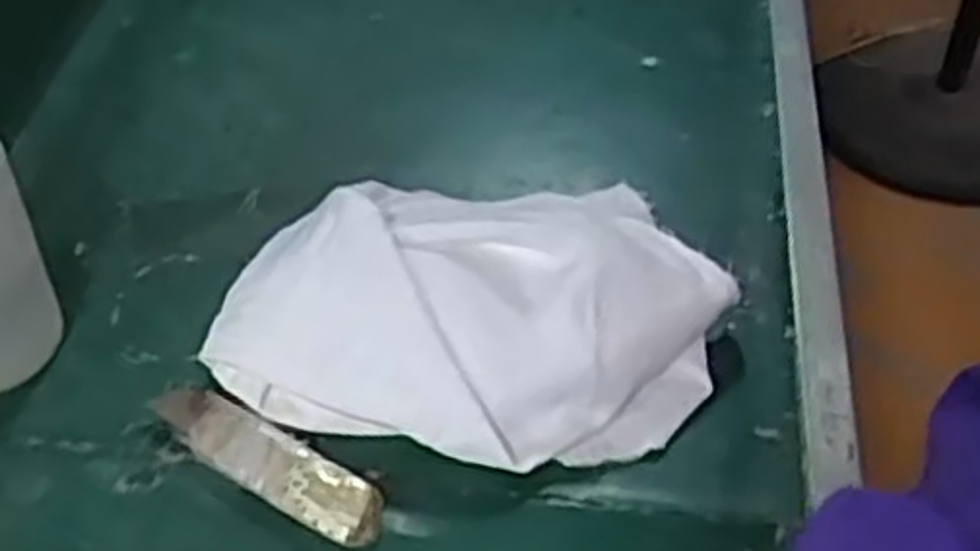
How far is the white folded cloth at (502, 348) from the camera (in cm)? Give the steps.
Edge pixels: (221, 303), (739, 300)
Physical size ~ 21.9 cm
Apparent size = sqrt((739 - 221)**2 + (303 - 300)**2) = 518 px
Focal length ~ 1200 px
Depth = focal length * physical size / apparent size = 1200 * 21.9 / 518 = 50.7 cm
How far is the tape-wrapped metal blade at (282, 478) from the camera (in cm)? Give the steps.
Edge pixels: (158, 397), (379, 532)
Physical size ~ 10.3 cm
Apparent size = sqrt((379 - 158)**2 + (532 - 397)**2) = 259 px
Depth = focal length * physical size / apparent size = 1200 * 10.3 / 259 = 47.7 cm
